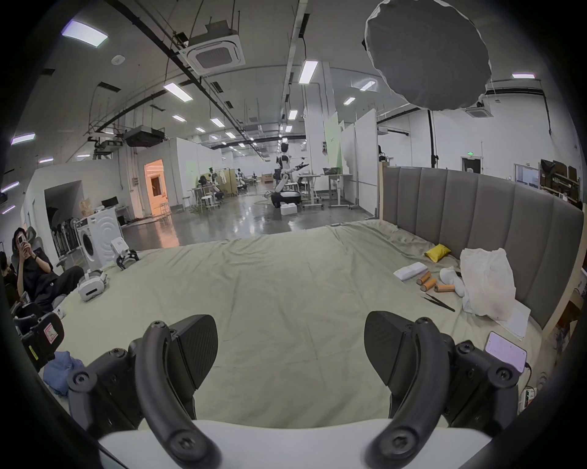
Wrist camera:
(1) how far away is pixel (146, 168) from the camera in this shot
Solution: Pixel (146, 168) sits about 5.14 m away.
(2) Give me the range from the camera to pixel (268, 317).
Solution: Looks like 0.42 m.
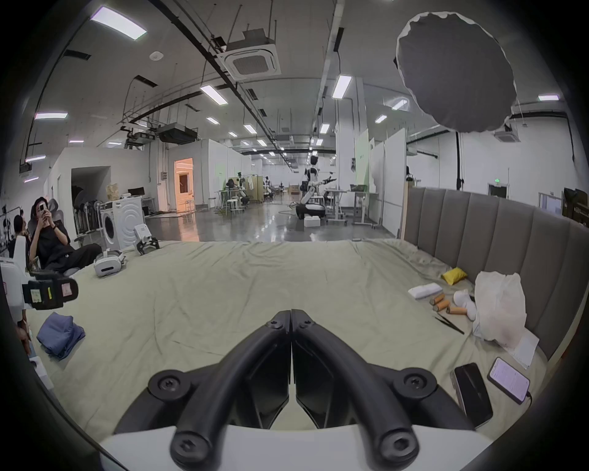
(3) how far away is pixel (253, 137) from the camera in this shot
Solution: Pixel (253, 137) sits about 6.79 m away.
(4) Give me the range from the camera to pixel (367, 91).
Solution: Looks like 4.68 m.
